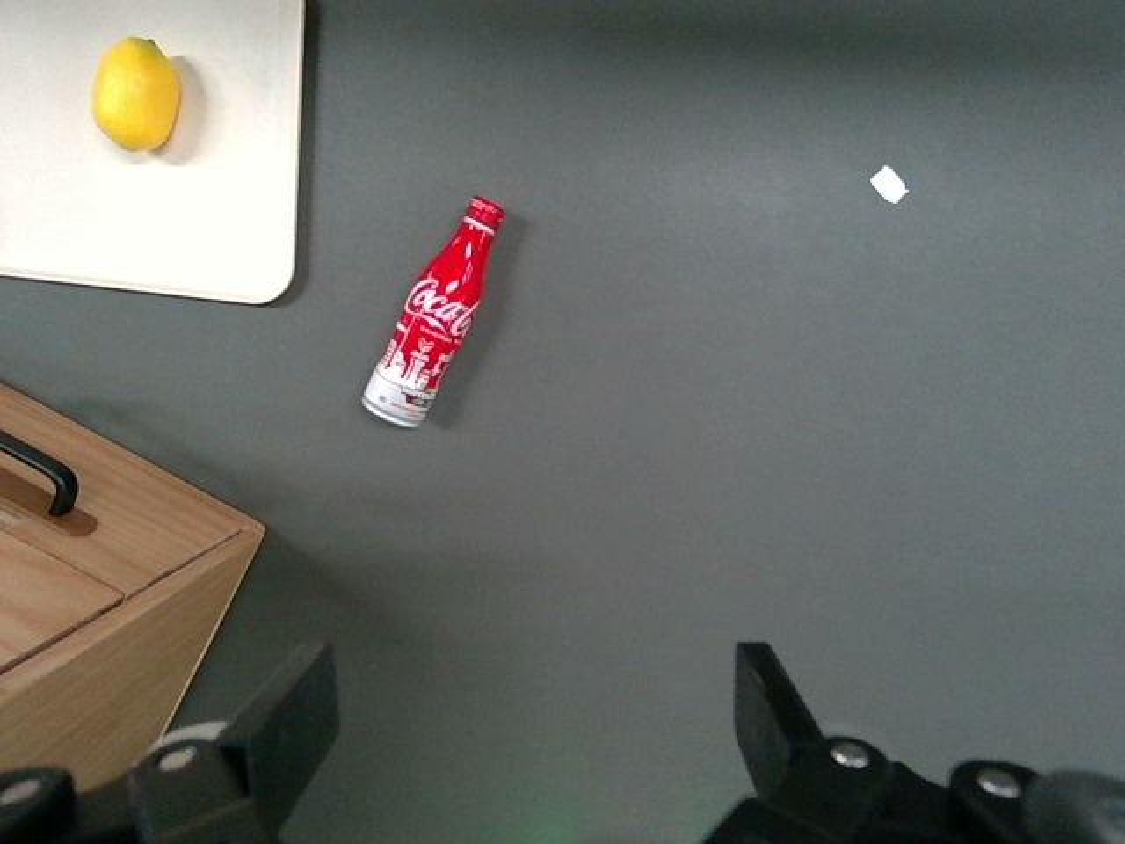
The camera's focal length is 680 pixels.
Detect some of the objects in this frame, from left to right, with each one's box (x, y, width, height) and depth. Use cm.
1. white tray: [0, 0, 304, 304], 55.5 cm
2. wooden box: [0, 385, 264, 404], 41.5 cm
3. yellow lemon: [91, 37, 90, 114], 49.8 cm
4. red coca-cola bottle: [362, 197, 142, 230], 51.5 cm
5. small white paper piece: [870, 165, 39, 39], 53.4 cm

